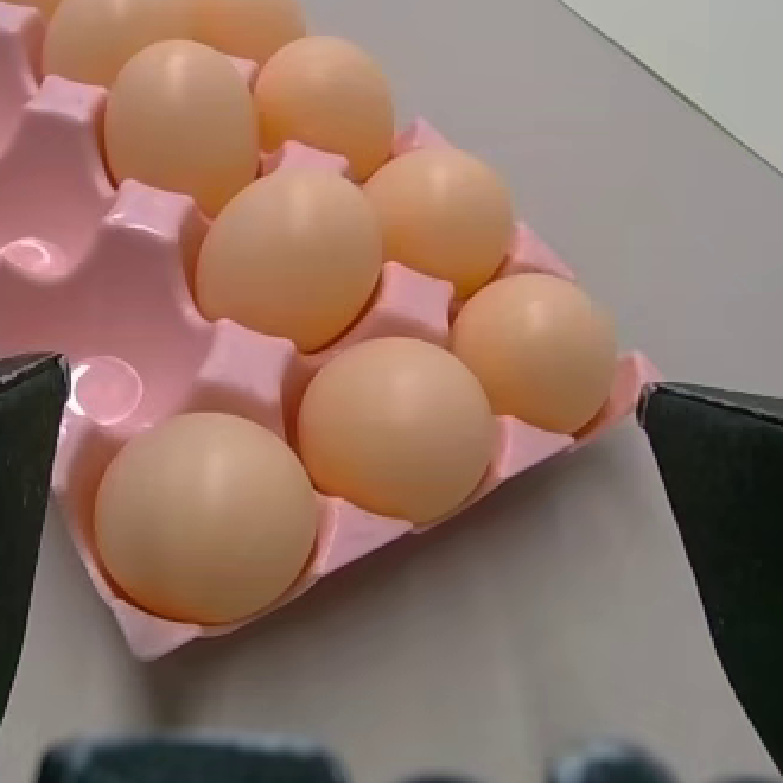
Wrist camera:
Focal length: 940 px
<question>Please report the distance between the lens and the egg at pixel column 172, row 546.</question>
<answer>Approximately 16.1 centimeters.</answer>
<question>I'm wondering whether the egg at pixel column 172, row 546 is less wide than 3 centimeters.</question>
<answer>No.</answer>
